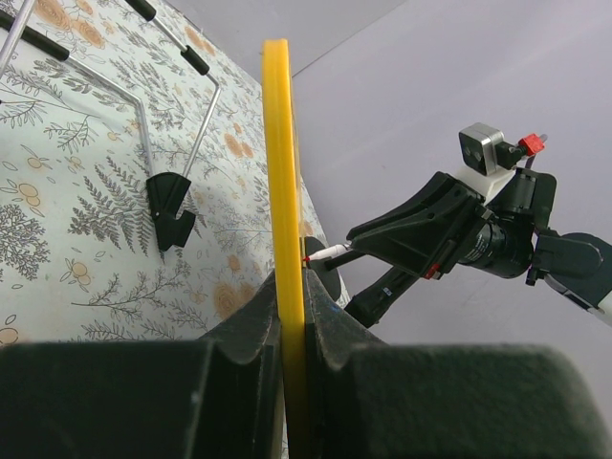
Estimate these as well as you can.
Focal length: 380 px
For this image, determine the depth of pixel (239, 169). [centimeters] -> Around 53.1cm.
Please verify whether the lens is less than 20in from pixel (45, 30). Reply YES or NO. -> YES.
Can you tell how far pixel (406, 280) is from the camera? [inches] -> Around 20.0in.
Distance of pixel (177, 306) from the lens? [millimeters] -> Around 311mm.
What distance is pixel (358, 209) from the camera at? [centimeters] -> Around 76.5cm.
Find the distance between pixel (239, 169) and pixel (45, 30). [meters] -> Around 0.266m.
